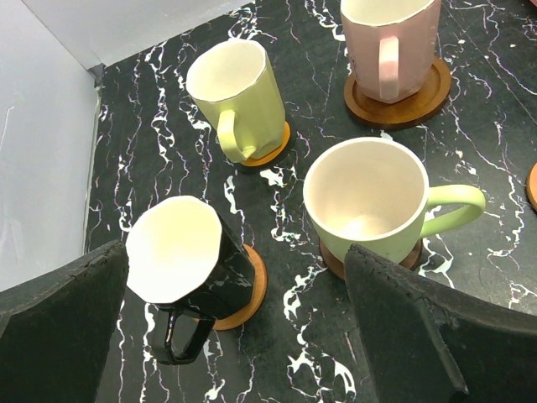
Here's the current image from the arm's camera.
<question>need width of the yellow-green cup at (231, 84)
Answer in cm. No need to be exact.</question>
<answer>7 centimetres</answer>
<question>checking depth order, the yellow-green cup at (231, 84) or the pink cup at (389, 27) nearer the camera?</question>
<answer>the pink cup</answer>
